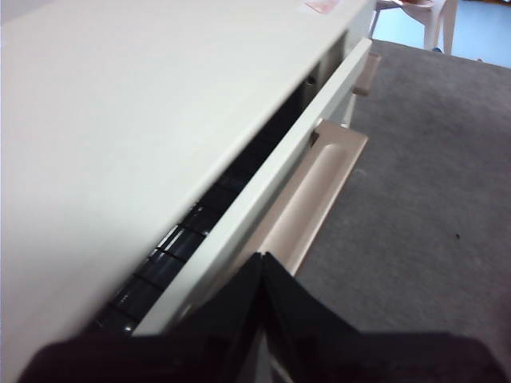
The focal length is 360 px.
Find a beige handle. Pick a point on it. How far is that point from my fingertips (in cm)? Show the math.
Where the fingertips would meet: at (264, 278), depth ≈ 12.3 cm
Beige handle: at (286, 231), depth ≈ 14.4 cm
Ahead = object depth − fingertip depth = 14.4 − 12.3 = 2.1 cm
Right of the fingertips ≈ 0.9 cm
Down from the fingertips ≈ -1.4 cm
Total distance = √(ahead² + right² + down²) = √(2.1² + 0.9² + (-1.4)²) = 2.7 cm
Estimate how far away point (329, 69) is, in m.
0.243
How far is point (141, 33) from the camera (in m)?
0.224
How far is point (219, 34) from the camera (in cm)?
22.1
